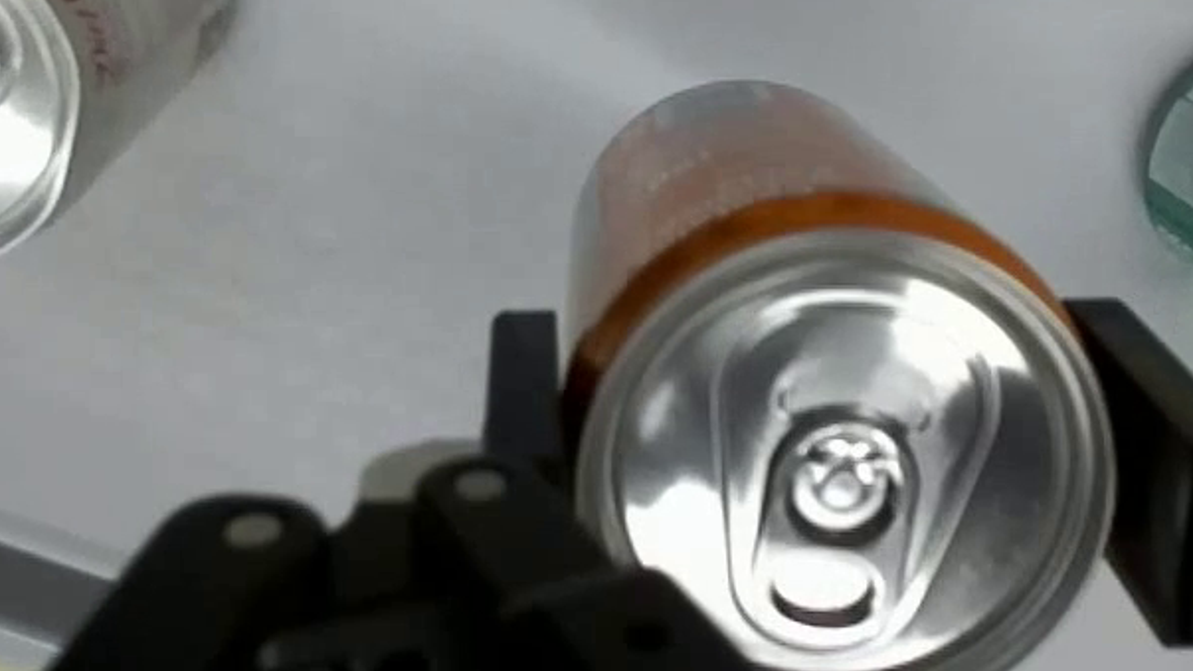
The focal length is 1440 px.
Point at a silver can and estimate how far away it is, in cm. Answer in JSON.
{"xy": [843, 448], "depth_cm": 14.5}
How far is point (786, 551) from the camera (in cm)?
14.8
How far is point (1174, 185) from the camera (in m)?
0.295
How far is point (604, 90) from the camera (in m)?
0.311
